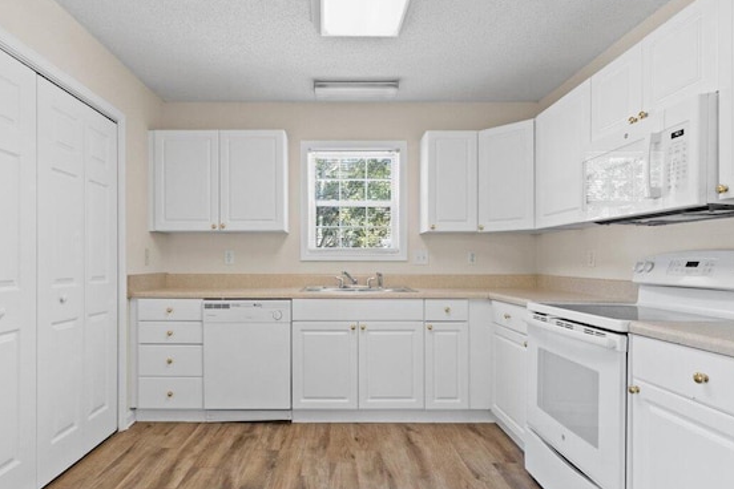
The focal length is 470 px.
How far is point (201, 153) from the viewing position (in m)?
3.63

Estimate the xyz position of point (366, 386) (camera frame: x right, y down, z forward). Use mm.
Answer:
(-7, 998, 3297)

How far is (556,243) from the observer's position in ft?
12.3

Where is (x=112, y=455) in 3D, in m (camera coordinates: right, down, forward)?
(-1.51, 1.25, 2.71)

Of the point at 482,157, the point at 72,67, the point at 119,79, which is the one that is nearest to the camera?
the point at 72,67

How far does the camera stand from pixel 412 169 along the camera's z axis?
13.2 ft

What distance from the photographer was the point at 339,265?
3979 mm

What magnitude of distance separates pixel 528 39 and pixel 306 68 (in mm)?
1450

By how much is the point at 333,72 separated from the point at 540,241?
7.17 ft

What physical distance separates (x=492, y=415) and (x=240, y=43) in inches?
119

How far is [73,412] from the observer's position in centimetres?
254

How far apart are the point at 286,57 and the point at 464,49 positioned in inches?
45.6

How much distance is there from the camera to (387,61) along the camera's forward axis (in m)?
3.21

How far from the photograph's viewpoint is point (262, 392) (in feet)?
10.7

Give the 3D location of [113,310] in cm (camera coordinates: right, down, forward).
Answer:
(-168, 44, 304)

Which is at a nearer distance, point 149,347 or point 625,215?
point 625,215

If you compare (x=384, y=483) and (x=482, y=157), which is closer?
(x=384, y=483)

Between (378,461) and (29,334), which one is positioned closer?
(29,334)

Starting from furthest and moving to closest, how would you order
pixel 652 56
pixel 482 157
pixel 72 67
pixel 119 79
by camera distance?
pixel 482 157 → pixel 119 79 → pixel 72 67 → pixel 652 56

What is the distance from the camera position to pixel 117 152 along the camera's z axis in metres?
3.13

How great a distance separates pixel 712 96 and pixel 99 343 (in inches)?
130

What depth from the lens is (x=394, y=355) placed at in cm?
333

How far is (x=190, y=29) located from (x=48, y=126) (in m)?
0.97
